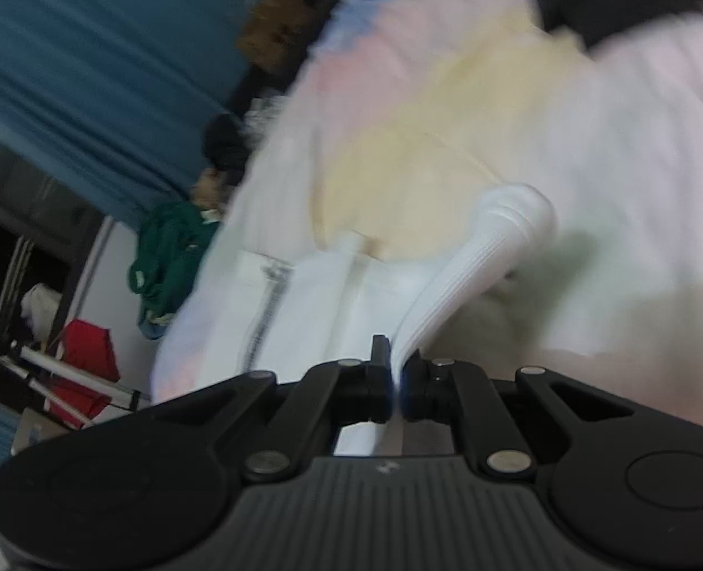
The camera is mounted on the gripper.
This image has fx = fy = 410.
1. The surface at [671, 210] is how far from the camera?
~0.17m
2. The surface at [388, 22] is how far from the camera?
~0.51m
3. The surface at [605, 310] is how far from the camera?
~0.19m
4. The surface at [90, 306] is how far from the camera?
~1.50m
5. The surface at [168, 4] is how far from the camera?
~1.25m
